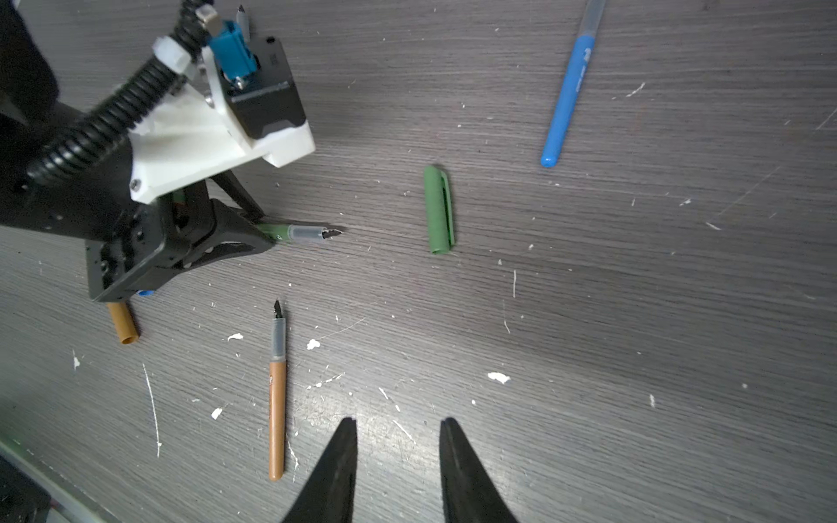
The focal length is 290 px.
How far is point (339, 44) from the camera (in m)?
0.253
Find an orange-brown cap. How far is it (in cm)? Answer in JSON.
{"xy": [122, 324], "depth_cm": 27.7}
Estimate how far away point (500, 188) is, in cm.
20.1
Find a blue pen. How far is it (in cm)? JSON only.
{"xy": [568, 90], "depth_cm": 18.7}
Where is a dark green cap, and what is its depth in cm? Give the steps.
Location: (438, 210)
Edges: (435, 164), (443, 253)
Apparent span = √((443 - 435)² + (253 - 164)²) = 89 px
Actual span ≈ 6.0 cm
Distance from the camera = focal length × actual span / apparent span = 290 × 6.0 / 89 = 19.6 cm
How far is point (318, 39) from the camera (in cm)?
26.1
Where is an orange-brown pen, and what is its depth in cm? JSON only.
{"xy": [277, 421], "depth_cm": 21.9}
